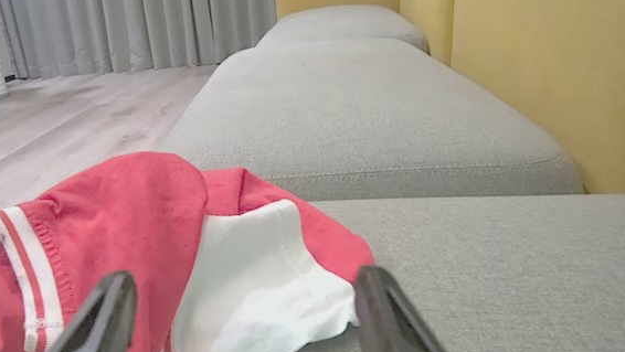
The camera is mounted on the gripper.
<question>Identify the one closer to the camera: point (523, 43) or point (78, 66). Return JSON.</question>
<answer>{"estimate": "point (523, 43)"}</answer>
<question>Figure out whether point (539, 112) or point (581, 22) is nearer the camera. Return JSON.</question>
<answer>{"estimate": "point (581, 22)"}</answer>
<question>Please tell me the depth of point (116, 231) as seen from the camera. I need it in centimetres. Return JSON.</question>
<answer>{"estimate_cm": 24.6}</answer>
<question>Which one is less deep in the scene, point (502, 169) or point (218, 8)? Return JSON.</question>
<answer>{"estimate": "point (502, 169)"}</answer>
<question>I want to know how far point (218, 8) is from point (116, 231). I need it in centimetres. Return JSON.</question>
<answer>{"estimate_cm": 363.6}</answer>
